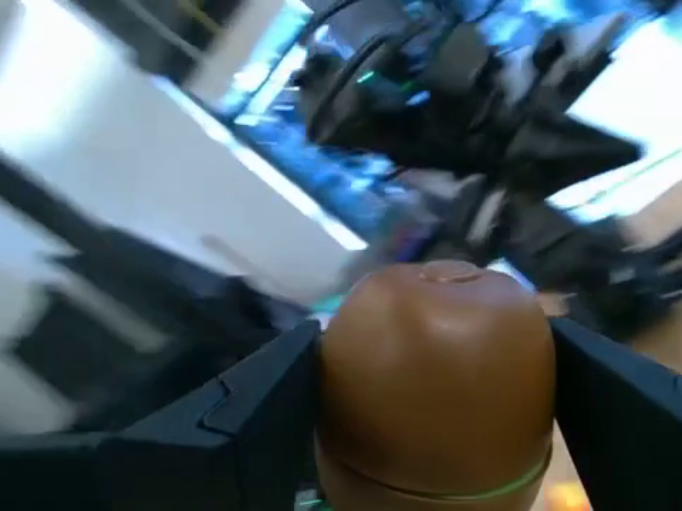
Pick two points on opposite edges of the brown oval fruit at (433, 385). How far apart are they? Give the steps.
Real size ~ 4.5 cm
Edge pixels: (321, 385), (554, 385)
Size in pixels = 554 - 321 = 233 px
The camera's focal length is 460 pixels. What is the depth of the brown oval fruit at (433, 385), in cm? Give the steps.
Depth = focal length * real size / size in pixels = 460 * 4.5 / 233 = 8.9 cm
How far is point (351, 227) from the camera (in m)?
3.50
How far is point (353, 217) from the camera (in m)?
3.48
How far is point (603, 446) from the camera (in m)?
0.08
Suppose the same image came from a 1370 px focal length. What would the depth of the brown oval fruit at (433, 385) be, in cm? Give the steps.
Depth = focal length * real size / size in pixels = 1370 * 4.5 / 233 = 26.5 cm
